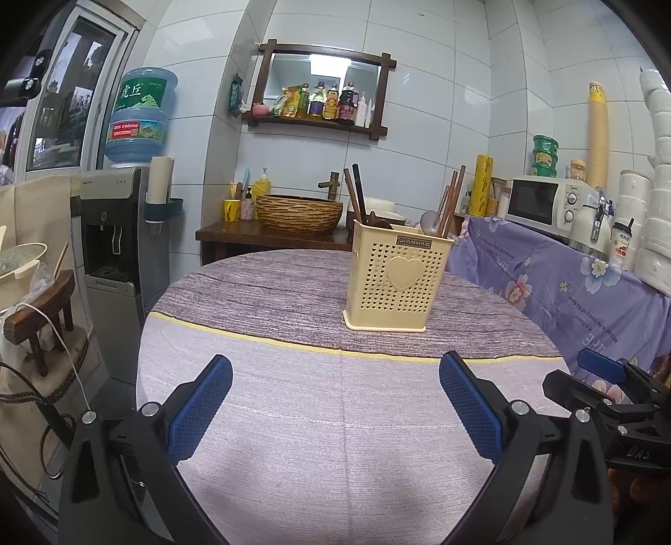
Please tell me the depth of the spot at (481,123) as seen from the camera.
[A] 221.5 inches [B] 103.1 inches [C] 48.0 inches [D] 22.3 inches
C
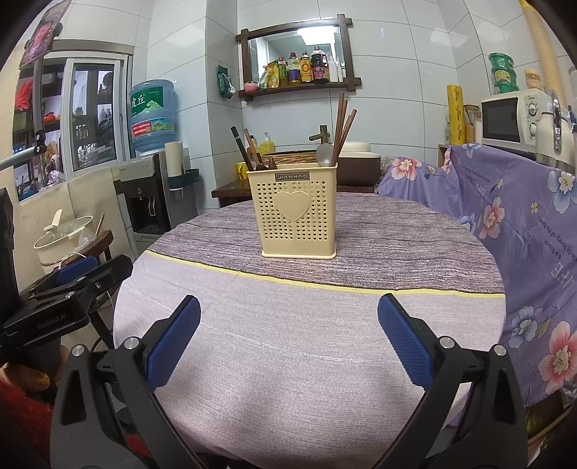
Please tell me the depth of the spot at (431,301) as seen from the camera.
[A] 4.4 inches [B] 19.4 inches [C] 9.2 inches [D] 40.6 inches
C
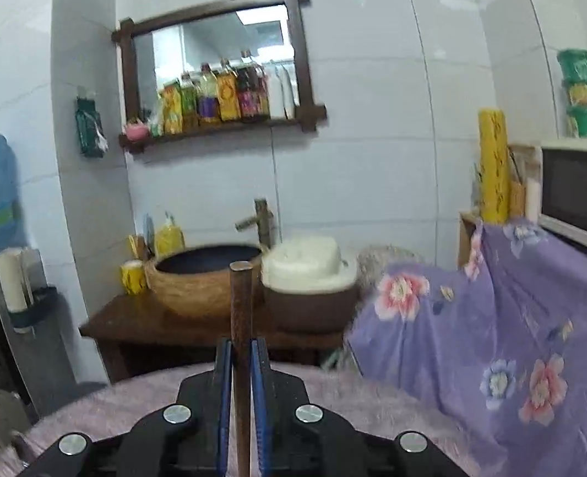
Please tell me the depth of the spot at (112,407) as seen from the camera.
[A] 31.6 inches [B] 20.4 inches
B
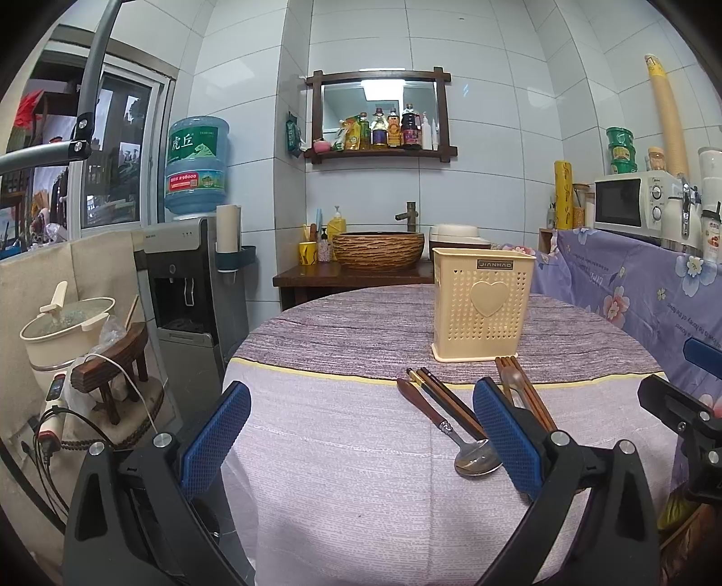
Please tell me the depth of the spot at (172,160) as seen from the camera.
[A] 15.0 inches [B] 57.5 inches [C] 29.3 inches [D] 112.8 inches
C
